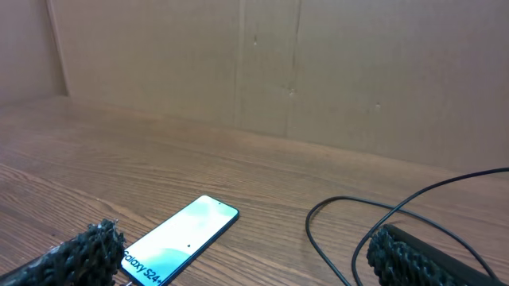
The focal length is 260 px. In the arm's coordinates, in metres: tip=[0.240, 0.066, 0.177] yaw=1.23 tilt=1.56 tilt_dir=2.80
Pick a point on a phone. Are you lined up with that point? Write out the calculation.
Phone: pixel (157, 257)
Going straight down, the gripper lands: below the picture
Gap right in the picture ≈ -0.104 m
Gap up in the picture ≈ 0.144 m
Picture right, in the arm's axes = (cos(yaw), sin(yaw)) = (cos(1.23), sin(1.23)) = (0.334, 0.942)
Picture up, in the arm's axes = (-sin(yaw), cos(yaw)) = (-0.942, 0.334)
Move = gap right · picture right + gap up · picture up = -0.104 · (0.334, 0.942) + 0.144 · (-0.942, 0.334) = (-0.170, -0.050) m
Target = tip + move = (0.240, 0.066) + (-0.170, -0.050) = (0.070, 0.016) m
Length of the move = √((-0.170)² + (-0.050)²) = 0.177 m
Lined up (within 0.02 m)? 0.177 ≥ 0.02, so no
